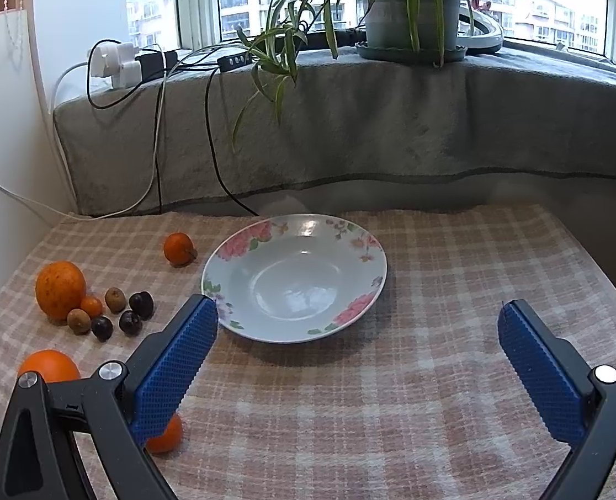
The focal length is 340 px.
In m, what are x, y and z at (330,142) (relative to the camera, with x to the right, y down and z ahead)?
(0.028, -0.137, 0.418)

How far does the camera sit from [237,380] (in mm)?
265

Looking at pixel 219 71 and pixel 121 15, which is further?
pixel 121 15

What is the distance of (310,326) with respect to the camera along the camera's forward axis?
280 millimetres

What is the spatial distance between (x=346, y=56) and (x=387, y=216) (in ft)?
0.73

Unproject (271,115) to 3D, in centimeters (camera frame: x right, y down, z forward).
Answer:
(-5.0, -16.7, 40.4)

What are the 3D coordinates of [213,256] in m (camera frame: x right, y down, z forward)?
(-0.099, 0.009, 0.347)

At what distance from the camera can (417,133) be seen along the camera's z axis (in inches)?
14.67

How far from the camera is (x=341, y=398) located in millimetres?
242

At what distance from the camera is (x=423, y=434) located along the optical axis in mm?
204

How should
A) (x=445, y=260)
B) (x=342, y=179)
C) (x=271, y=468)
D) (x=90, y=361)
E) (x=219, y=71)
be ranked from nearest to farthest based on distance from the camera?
(x=271, y=468) → (x=90, y=361) → (x=445, y=260) → (x=219, y=71) → (x=342, y=179)

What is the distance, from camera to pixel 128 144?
1.476 ft

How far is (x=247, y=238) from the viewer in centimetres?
37.8

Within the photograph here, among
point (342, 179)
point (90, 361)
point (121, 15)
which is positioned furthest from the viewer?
point (121, 15)

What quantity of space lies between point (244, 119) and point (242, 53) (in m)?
0.10

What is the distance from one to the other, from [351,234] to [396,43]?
0.772 ft

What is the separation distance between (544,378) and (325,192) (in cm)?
41.8

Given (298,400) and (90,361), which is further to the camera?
(90,361)

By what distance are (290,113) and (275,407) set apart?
0.33 m

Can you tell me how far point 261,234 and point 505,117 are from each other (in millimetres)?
339

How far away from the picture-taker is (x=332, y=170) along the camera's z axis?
443mm

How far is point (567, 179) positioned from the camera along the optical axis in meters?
0.40

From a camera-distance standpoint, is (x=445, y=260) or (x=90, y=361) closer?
(x=90, y=361)
